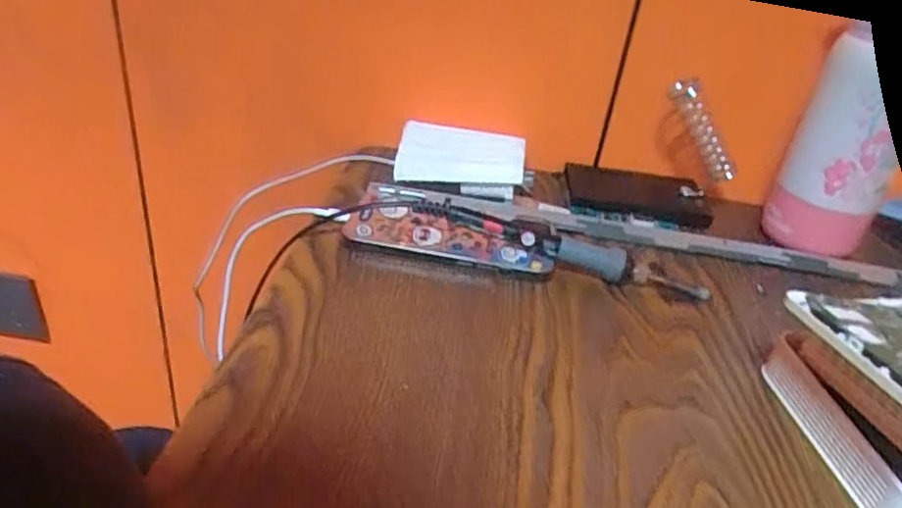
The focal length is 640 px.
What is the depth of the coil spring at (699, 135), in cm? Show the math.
Endpoints: (679, 79), (723, 182)
Actual size ~ 8.0 cm
Apparent size = sqrt((723 - 679)**2 + (182 - 79)**2) = 112 px
Distance = focal length * actual size / apparent size = 640 * 8.0 / 112 = 45.7 cm
